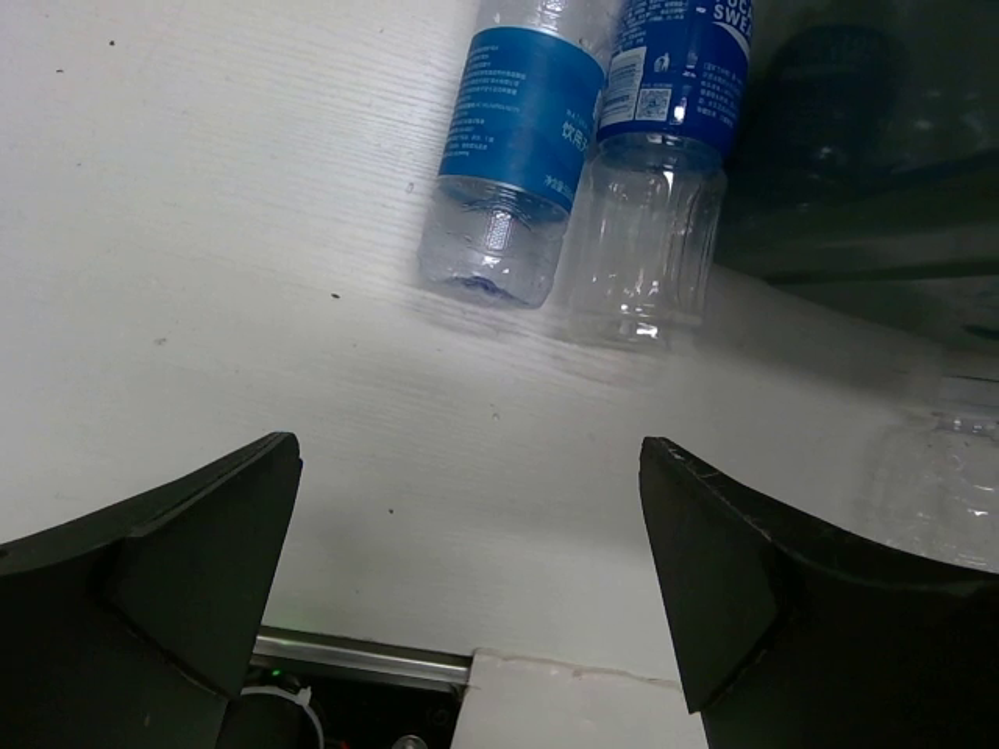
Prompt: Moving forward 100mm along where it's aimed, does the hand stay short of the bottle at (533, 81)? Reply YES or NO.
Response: YES

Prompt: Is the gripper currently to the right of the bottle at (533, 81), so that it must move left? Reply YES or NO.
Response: NO

